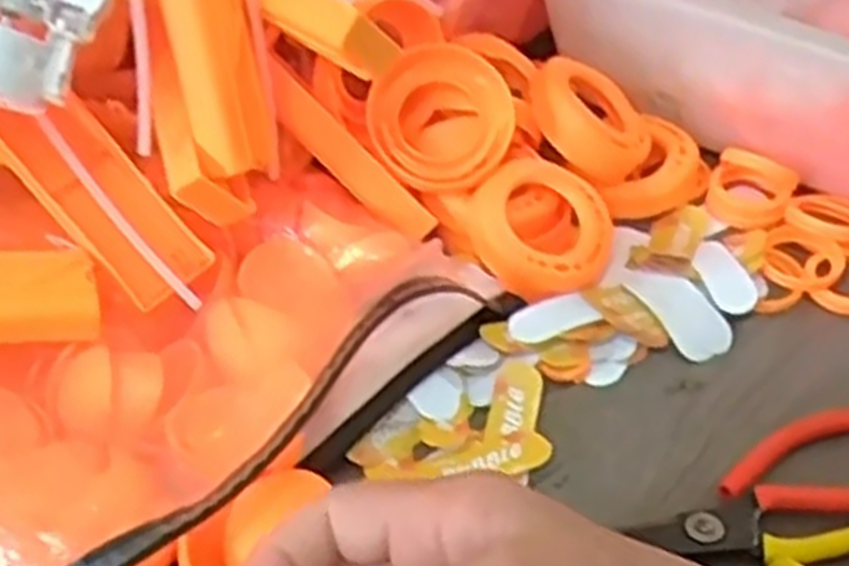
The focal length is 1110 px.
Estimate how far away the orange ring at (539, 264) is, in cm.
44.6
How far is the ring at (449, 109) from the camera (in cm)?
44.6
